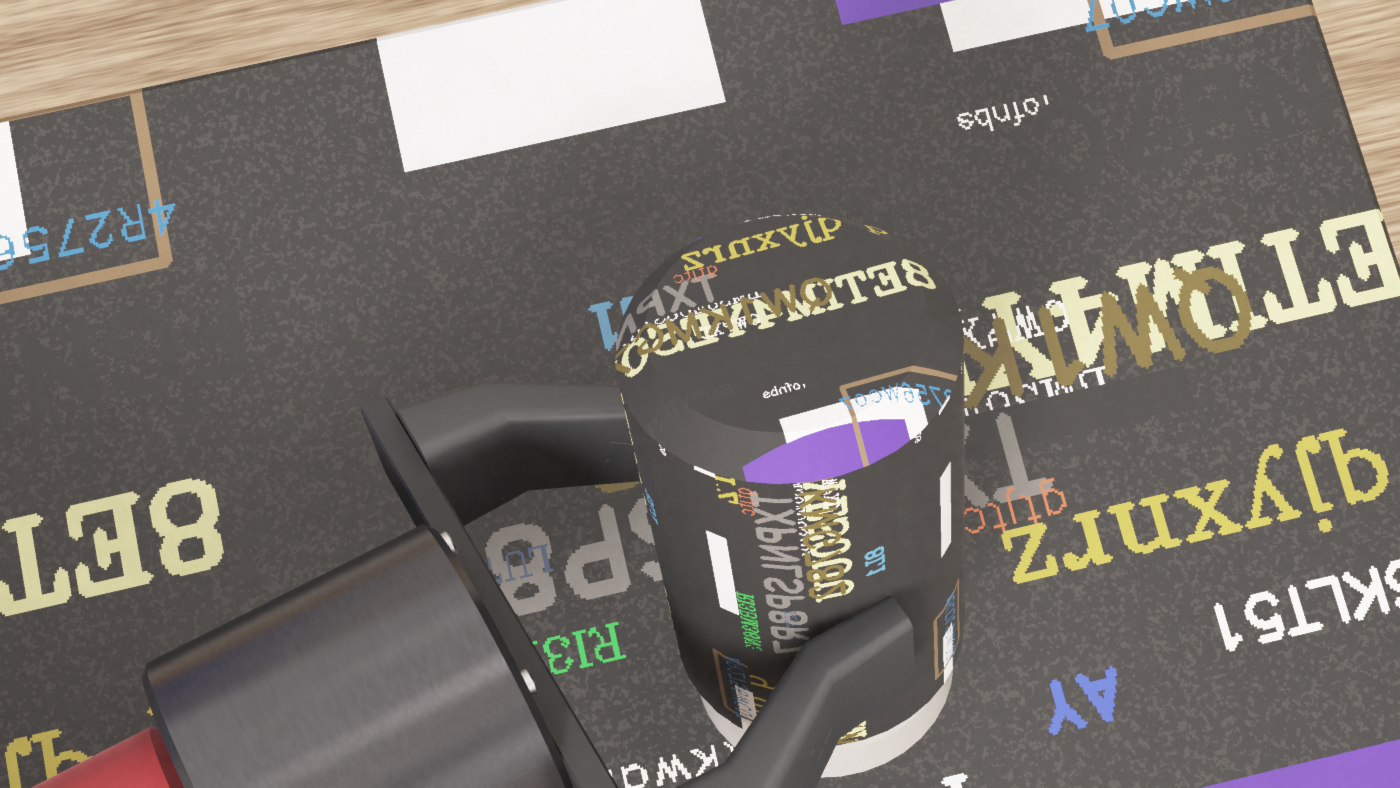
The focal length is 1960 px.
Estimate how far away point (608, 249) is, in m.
0.50
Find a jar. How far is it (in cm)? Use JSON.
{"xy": [801, 457], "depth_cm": 31.9}
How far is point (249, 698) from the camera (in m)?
0.33
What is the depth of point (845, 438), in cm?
32.0
